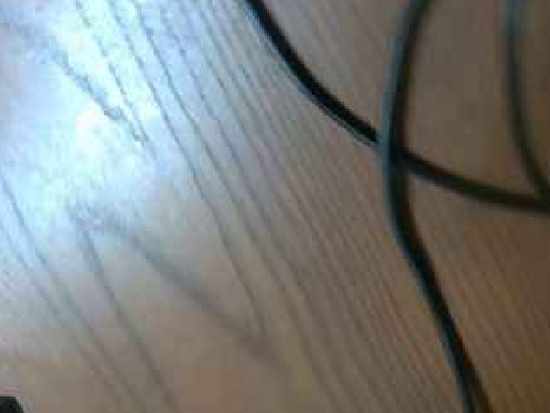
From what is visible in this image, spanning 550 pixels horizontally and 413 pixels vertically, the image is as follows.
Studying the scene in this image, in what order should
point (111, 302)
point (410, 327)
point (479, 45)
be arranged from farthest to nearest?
point (111, 302) → point (410, 327) → point (479, 45)

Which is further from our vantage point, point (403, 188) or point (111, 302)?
point (111, 302)

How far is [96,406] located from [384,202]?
18.7 cm

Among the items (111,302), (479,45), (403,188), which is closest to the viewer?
(479,45)

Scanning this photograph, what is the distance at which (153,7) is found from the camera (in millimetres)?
209

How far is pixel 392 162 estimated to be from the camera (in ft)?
0.681

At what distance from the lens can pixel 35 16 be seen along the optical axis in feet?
0.724

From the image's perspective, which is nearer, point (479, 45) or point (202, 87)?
point (479, 45)

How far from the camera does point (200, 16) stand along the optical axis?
206 mm

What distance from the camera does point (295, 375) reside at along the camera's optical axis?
9.97 inches

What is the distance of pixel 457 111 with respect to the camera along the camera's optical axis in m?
0.197

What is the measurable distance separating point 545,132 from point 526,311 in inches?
2.81

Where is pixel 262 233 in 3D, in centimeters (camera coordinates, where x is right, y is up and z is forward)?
(-0.5, -1.1, 23.1)

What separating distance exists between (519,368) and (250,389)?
4.72 inches

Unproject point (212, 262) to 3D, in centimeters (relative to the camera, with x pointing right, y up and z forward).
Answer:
(-2.6, -2.4, 24.2)

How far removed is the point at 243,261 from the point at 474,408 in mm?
119

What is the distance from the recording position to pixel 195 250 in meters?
0.242

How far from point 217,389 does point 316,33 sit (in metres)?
0.168

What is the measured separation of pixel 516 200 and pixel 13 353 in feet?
0.824

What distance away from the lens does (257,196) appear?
226 millimetres

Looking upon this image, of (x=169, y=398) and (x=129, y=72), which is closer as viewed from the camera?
(x=129, y=72)

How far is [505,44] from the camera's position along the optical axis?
0.608 ft

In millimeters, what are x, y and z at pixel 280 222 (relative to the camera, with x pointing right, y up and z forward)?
(2, -7, 227)
